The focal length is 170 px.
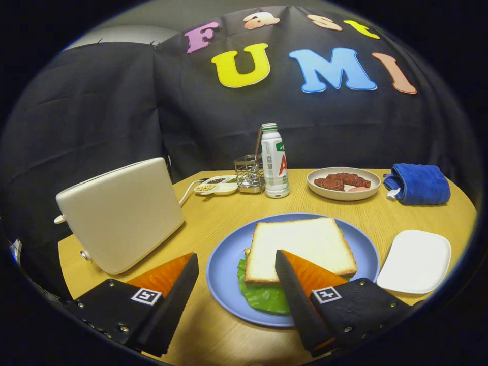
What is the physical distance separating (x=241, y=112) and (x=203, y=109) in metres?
0.224

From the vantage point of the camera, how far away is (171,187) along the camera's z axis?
294 millimetres

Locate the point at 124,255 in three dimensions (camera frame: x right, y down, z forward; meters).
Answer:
(-0.181, 0.124, 0.181)

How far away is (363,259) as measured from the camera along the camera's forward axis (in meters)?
0.144

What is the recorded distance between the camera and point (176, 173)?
1.013m

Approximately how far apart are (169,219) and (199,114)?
74.1cm

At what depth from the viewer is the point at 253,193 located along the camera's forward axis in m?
0.466

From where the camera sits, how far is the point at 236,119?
2.478 ft

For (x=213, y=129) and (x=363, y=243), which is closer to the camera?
(x=363, y=243)

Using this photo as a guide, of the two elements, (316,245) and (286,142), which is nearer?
(316,245)

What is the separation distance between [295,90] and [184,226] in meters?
0.741

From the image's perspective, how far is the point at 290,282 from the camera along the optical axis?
9.5 centimetres

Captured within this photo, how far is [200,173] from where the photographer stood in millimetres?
834

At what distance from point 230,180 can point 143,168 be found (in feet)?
1.170

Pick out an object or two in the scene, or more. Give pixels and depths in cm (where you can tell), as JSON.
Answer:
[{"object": "cream toaster", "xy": [122, 216], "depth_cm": 19.2}, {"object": "round blue plate", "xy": [223, 266], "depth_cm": 18.5}, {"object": "white tray", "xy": [415, 261]}, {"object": "leafy greens", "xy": [261, 295], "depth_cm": 12.8}, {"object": "desk", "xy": [211, 329]}, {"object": "bread slice", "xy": [301, 244], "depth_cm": 17.2}]

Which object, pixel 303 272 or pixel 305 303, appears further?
pixel 303 272

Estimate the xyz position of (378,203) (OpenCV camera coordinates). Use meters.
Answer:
(0.308, 0.049, 0.286)

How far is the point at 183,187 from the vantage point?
60.0cm
